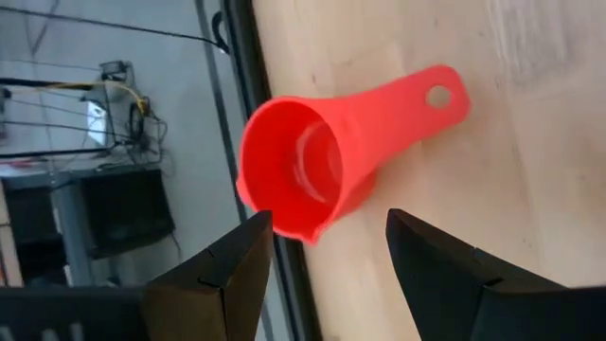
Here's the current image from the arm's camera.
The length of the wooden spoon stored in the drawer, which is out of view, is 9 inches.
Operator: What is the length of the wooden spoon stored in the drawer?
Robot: The wooden spoon stored in the drawer is 9 inches long.
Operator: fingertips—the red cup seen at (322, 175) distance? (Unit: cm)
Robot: 10.8cm
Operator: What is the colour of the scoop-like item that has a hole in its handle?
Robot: Bright red
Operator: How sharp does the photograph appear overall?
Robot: The photograph is somewhat blurry and lacks fine detail.
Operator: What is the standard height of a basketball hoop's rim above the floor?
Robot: 10 feet (about 3.05 metres)
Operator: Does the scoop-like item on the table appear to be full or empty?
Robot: Empty
